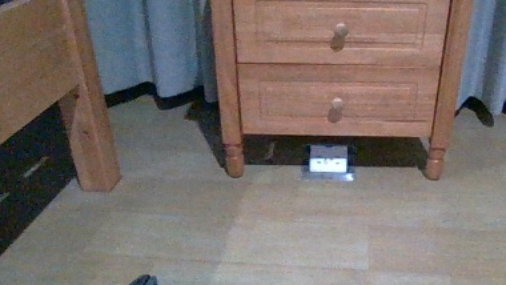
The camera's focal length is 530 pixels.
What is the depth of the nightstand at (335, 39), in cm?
91.6
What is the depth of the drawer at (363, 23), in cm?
91.6
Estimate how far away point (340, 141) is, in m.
1.23
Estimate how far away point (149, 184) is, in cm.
112.0
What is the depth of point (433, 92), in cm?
97.1
